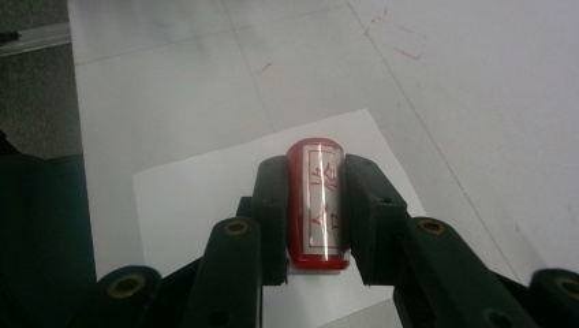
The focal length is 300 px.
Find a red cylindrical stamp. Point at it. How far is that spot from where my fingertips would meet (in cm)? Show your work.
Where the fingertips would meet: at (312, 180), depth ≈ 11.2 cm
Red cylindrical stamp: at (316, 241), depth ≈ 8.7 cm
Ahead = object depth − fingertip depth = 8.7 − 11.2 = -2.5 cm
Right of the fingertips ≈ -0.1 cm
Down from the fingertips ≈ 1.6 cm
Total distance = √(ahead² + right² + down²) = √((-2.5)² + (-0.1)² + 1.6²) = 3.0 cm
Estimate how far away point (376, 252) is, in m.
0.075
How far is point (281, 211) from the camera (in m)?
0.076
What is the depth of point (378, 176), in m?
0.088
